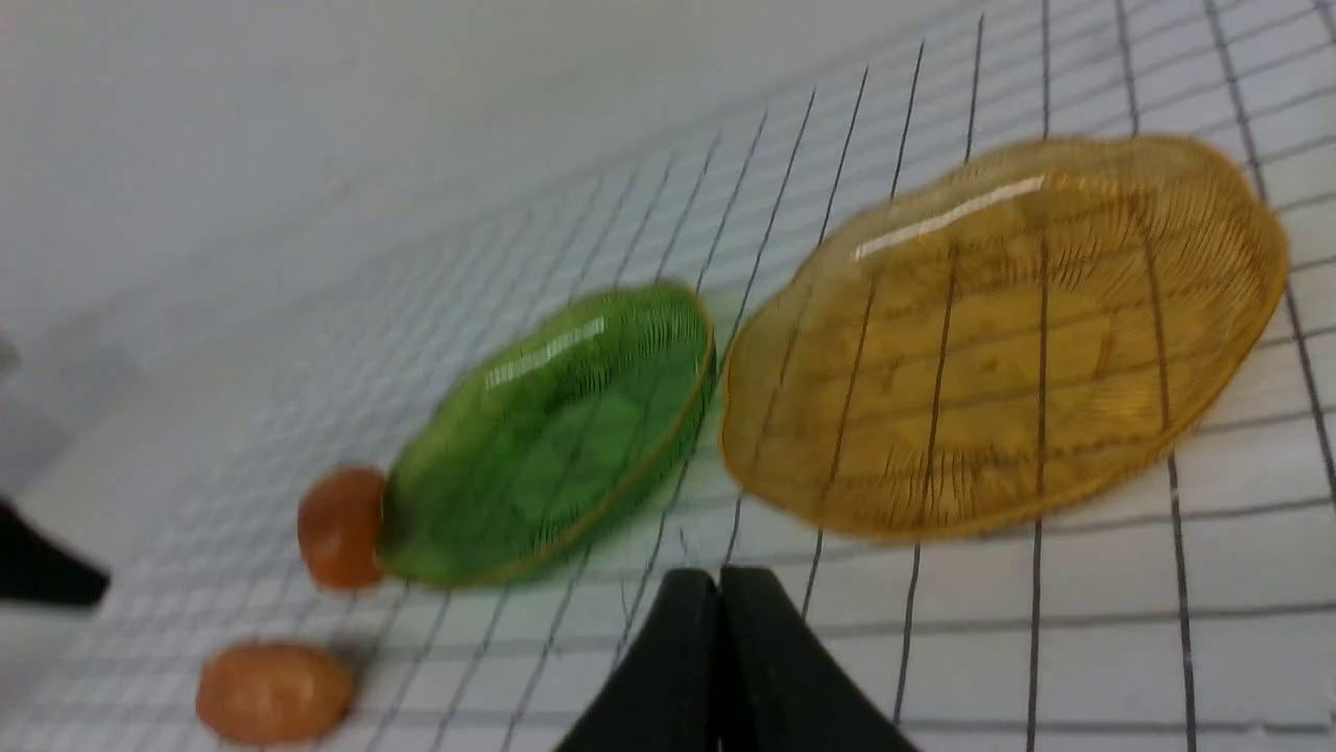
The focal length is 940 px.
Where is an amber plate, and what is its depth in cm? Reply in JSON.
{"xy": [1002, 333], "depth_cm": 44.5}
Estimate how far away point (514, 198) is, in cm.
96.5
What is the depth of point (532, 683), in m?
0.455
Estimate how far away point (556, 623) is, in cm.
47.5
